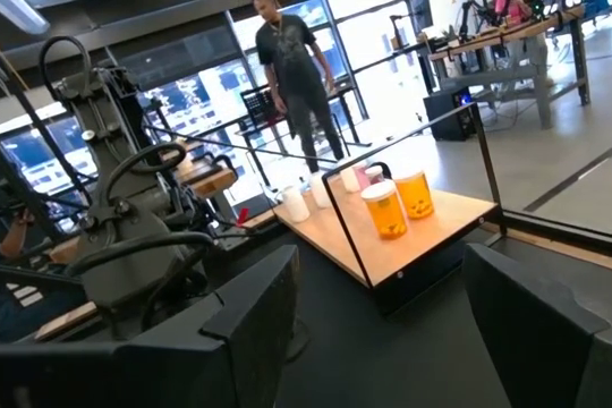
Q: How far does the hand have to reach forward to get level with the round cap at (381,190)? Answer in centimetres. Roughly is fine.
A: 36cm.
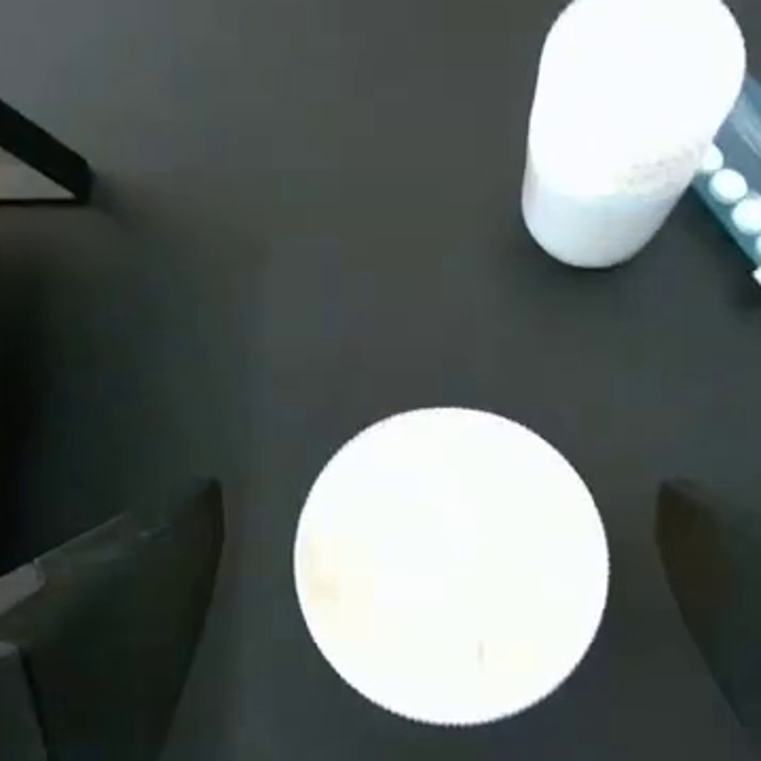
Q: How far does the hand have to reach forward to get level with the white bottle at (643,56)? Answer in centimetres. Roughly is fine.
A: 3cm.
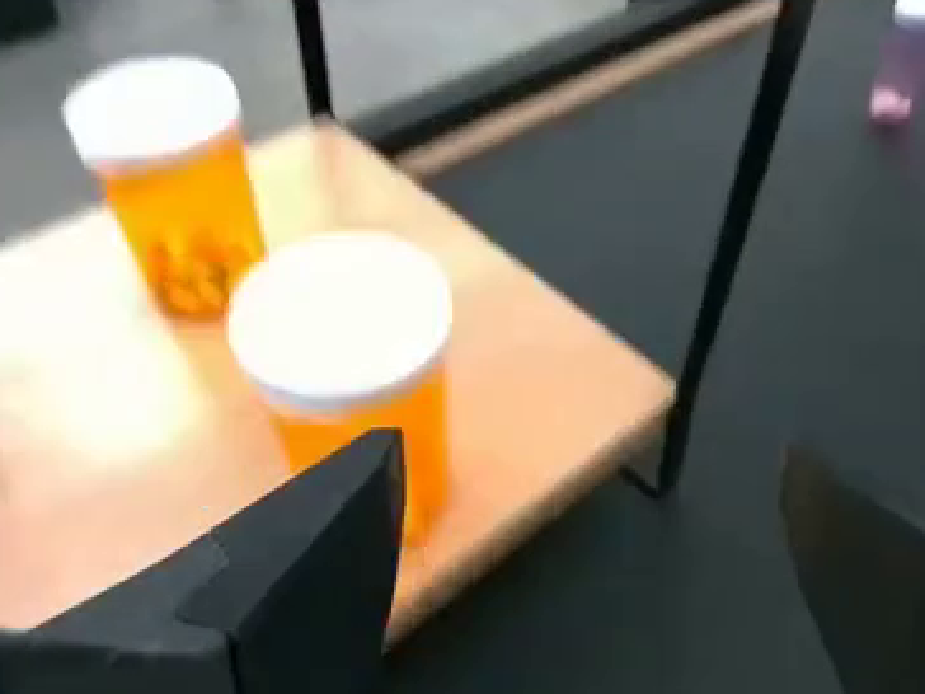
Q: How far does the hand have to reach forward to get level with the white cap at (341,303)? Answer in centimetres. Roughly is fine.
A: 7cm.
